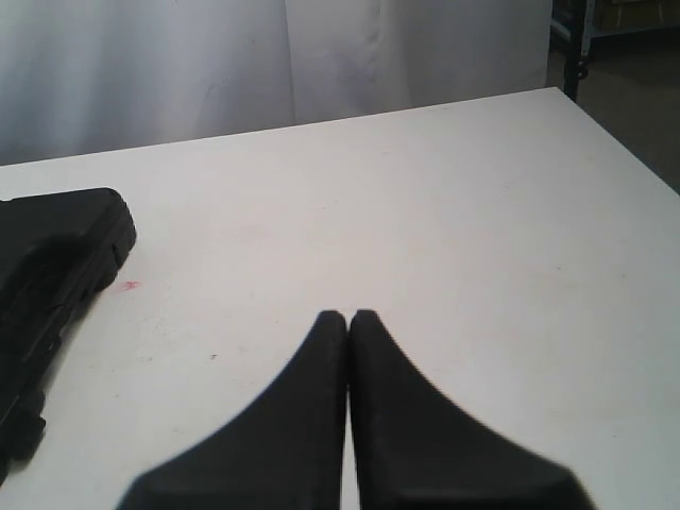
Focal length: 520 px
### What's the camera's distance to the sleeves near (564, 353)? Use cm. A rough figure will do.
The camera can't see the sleeves from here.

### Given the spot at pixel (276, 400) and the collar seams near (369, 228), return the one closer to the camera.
This photo doesn't show any collar seams.

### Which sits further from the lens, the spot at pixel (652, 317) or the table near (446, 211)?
The table near (446, 211)

